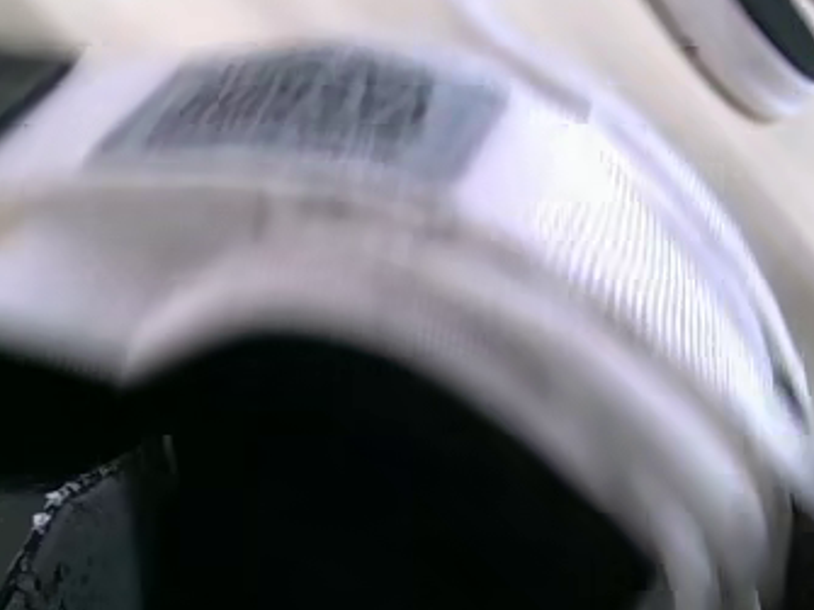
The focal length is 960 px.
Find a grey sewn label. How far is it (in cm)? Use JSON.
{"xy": [355, 105], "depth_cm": 9.3}
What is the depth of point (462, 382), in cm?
8.4
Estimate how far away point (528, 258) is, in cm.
8.4
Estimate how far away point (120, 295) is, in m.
0.097
